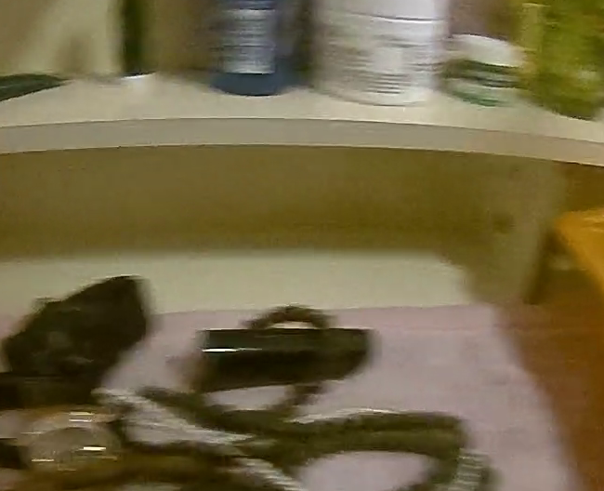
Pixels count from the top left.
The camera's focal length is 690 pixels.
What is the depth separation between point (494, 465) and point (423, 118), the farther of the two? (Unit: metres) 0.067
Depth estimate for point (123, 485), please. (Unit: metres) 0.233
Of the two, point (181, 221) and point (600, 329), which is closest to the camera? point (600, 329)
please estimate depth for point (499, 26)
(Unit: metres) 0.389
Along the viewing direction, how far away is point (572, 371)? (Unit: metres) 0.330
